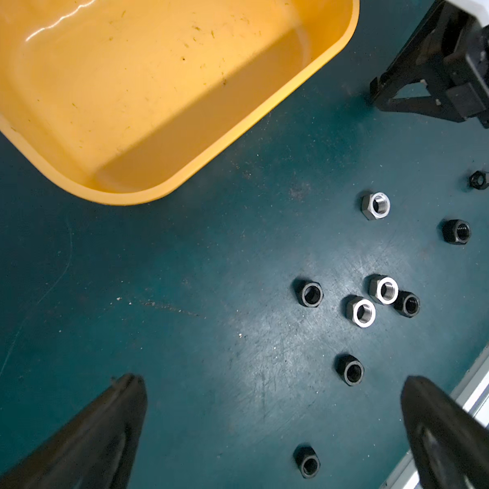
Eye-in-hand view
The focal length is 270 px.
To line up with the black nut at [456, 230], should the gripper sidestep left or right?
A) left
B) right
B

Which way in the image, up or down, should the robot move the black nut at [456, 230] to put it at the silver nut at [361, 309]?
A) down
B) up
A

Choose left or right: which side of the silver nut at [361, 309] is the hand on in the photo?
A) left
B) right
A

